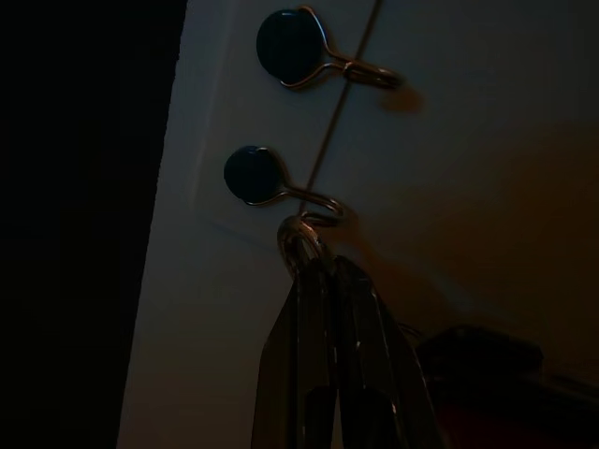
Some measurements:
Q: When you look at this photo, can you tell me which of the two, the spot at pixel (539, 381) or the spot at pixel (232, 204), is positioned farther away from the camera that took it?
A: The spot at pixel (232, 204)
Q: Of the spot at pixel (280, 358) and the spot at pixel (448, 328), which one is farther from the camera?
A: The spot at pixel (448, 328)
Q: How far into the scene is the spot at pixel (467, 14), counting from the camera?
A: Roughly 0.099 m
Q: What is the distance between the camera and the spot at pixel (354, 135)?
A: Roughly 0.117 m
